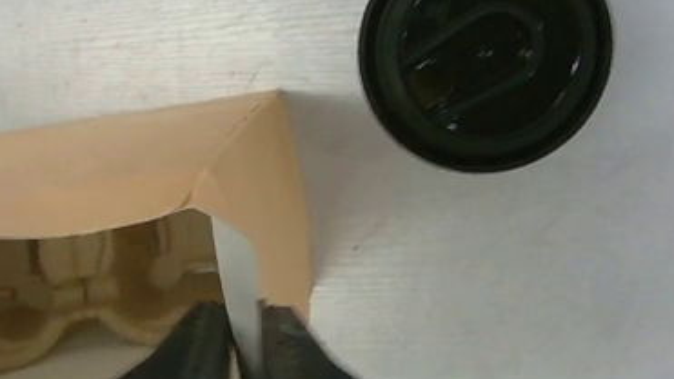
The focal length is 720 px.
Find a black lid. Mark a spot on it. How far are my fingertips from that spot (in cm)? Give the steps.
Where the fingertips would meet: pixel (229, 274), depth ≈ 14.9 cm
Black lid: pixel (487, 19), depth ≈ 24.6 cm
Ahead = object depth - fingertip depth = 24.6 - 14.9 = 9.7 cm
Right of the fingertips ≈ 8.7 cm
Down from the fingertips ≈ -7.6 cm
Straight-line distance = sqrt(ahead^2 + right^2 + down^2) = sqrt(9.7^2 + 8.7^2 + (-7.6)^2) = 15.1 cm
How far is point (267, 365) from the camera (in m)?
0.100
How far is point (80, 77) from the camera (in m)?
0.389
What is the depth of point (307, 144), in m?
0.372
